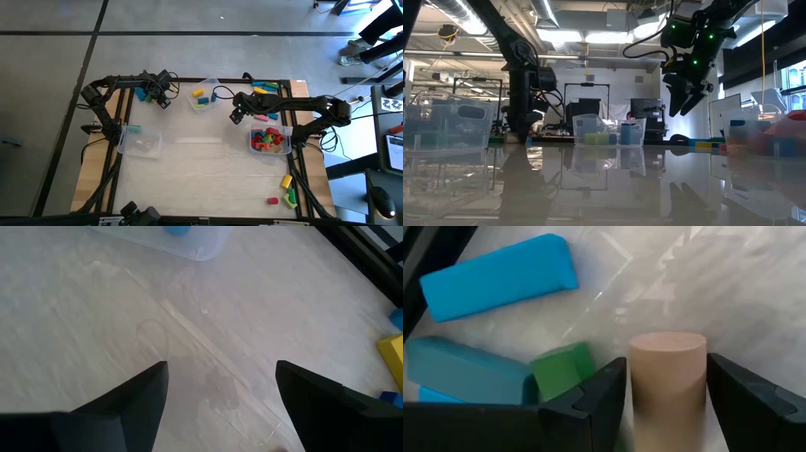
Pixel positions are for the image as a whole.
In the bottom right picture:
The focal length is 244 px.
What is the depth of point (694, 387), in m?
0.090
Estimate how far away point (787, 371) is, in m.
0.104
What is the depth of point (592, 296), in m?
0.116
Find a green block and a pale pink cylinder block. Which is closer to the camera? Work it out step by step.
Green block: pixel (562, 369), depth ~ 11.0 cm
Pale pink cylinder block: pixel (668, 374), depth ~ 8.7 cm
Depths: 8.7 < 11.0
Closer: pale pink cylinder block
